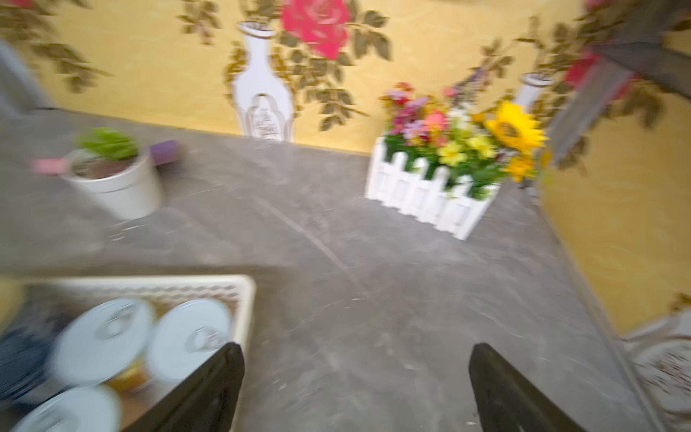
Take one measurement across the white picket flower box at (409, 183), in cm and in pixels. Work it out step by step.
Physical size: about 20.6 cm
Edges: (369, 167), (483, 213)
Apparent size = sqrt((483 - 369)^2 + (213 - 167)^2) = 123 px
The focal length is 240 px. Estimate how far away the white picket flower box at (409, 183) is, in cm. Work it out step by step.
Depth = focal length * physical size / apparent size = 240 * 20.6 / 123 = 40.2 cm
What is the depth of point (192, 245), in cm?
37.7
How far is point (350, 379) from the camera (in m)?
0.292
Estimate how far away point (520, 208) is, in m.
0.540
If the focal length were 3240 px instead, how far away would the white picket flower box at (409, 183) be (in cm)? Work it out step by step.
Depth = focal length * physical size / apparent size = 3240 * 20.6 / 123 = 542.6 cm
